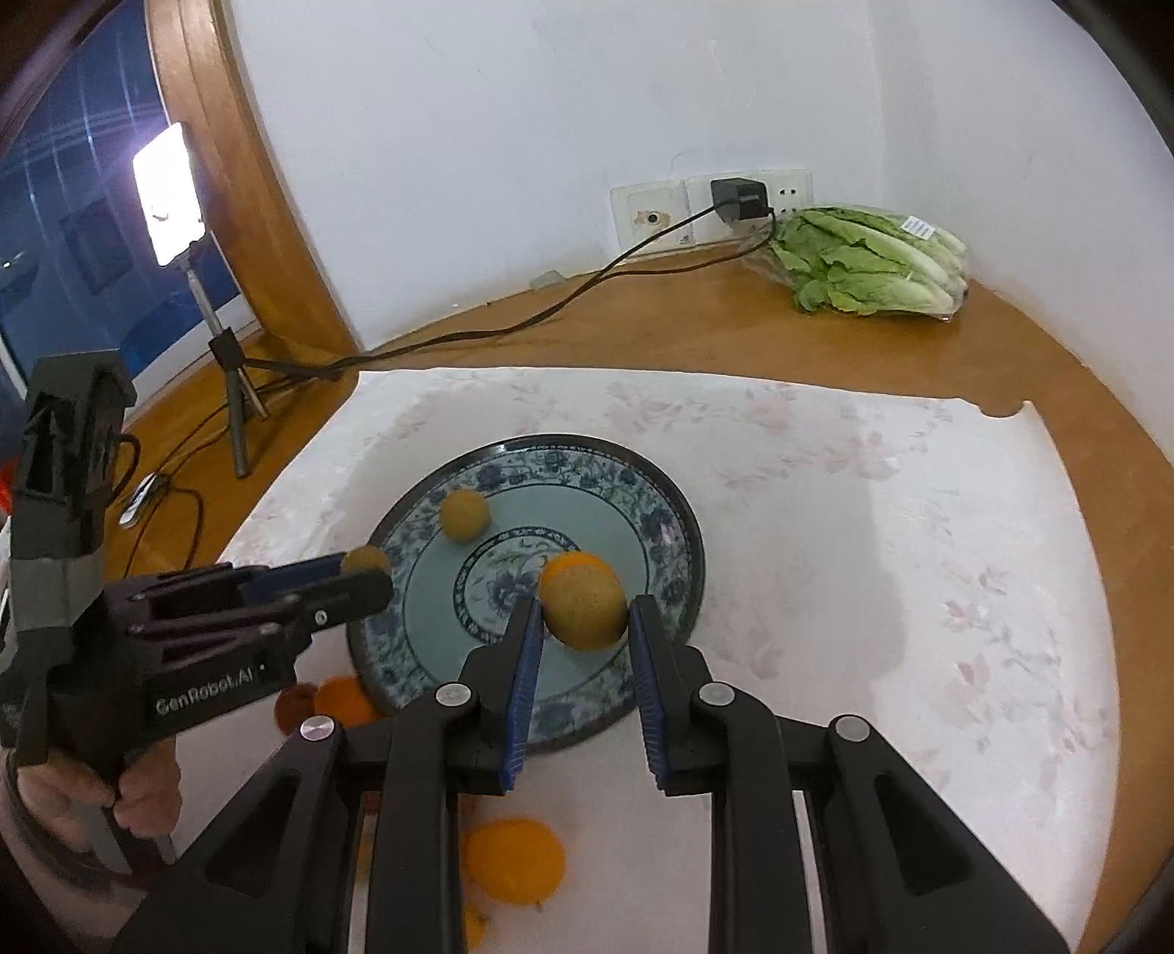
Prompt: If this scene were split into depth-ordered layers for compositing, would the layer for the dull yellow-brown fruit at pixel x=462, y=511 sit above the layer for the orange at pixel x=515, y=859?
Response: No.

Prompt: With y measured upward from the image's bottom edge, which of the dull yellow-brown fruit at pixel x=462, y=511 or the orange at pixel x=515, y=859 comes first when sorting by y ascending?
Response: The orange.

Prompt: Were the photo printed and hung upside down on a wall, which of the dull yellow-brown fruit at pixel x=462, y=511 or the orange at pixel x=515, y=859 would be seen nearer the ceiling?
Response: The orange.

